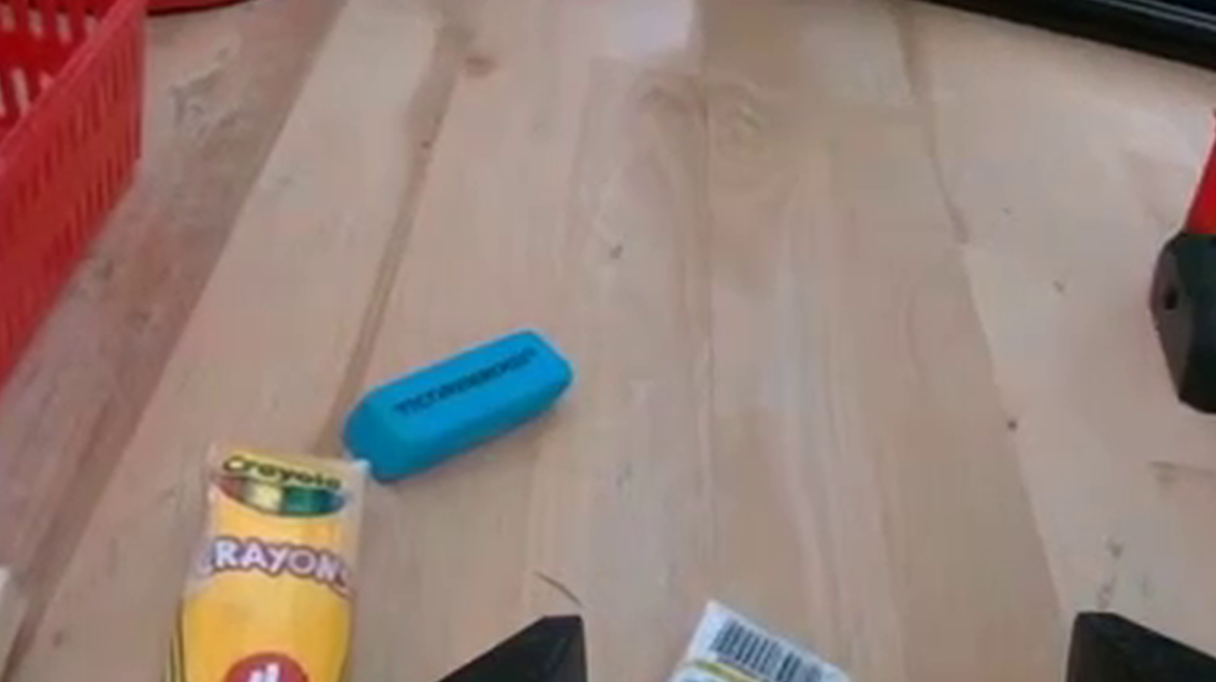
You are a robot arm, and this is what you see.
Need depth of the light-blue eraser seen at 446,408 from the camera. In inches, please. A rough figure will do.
10 in
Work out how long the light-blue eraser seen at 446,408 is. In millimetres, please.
58 mm
